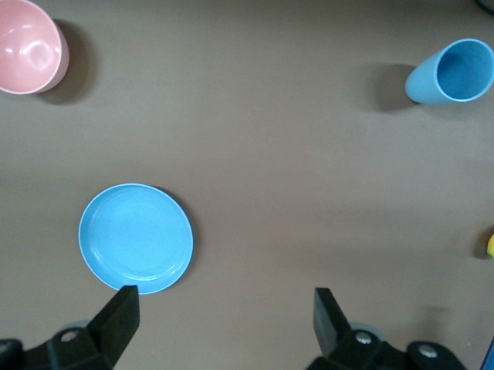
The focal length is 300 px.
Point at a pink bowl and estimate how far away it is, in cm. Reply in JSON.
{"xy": [33, 44], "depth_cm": 47.4}
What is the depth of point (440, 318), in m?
0.539
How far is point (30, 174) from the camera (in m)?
0.518
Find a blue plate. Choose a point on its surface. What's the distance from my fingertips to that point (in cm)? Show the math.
Where the fingertips would meet: at (229, 294), depth ≈ 16.4 cm
Blue plate: at (136, 240), depth ≈ 52.9 cm
Ahead = object depth − fingertip depth = 52.9 − 16.4 = 36.5 cm
Right of the fingertips ≈ -18.9 cm
Down from the fingertips ≈ 3.8 cm
Total distance = √(ahead² + right² + down²) = √(36.5² + (-18.9)² + 3.8²) = 41.3 cm
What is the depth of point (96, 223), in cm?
52.3
